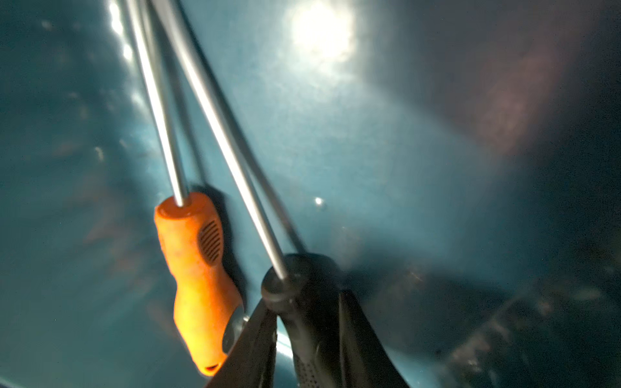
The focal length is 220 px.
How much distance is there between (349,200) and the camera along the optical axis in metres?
0.07

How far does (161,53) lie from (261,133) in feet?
0.12

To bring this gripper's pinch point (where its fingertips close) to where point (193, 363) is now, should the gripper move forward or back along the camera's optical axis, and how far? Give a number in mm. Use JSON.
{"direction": "forward", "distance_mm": 39}

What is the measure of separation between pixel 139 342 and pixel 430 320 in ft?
0.46

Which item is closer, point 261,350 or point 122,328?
point 261,350

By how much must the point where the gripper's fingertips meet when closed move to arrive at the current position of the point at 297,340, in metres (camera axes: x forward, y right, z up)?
(-0.009, -0.004, -0.006)

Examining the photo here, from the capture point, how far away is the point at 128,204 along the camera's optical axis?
0.307 ft

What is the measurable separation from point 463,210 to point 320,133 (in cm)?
4.7

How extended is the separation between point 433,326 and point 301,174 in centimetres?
7.6

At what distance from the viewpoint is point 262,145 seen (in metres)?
0.07

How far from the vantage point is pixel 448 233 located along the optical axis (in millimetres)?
68

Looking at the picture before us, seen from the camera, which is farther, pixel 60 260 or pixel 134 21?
pixel 60 260

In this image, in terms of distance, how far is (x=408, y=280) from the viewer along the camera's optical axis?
80 mm

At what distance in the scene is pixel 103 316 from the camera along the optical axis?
0.318ft

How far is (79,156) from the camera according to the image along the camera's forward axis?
72 millimetres

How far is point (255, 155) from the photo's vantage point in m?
0.07

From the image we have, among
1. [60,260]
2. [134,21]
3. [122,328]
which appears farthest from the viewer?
[122,328]

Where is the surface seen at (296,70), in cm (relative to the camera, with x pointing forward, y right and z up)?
(5.7, -0.3, 2.9)

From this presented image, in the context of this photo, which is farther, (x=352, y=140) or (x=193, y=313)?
(x=193, y=313)

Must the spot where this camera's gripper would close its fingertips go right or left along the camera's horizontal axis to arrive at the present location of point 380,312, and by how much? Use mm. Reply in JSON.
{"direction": "right", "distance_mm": 30}

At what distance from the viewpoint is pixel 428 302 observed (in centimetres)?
8.1

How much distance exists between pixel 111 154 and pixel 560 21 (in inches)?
5.05

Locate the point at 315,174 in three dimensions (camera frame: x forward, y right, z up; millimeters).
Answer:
(72, 3, 4)

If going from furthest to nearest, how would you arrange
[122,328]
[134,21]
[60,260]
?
[122,328], [60,260], [134,21]

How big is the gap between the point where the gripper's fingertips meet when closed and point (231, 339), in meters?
0.05

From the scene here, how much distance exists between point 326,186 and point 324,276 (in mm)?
40

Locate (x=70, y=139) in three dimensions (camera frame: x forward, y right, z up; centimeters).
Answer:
(6.8, -7.4, 1.4)
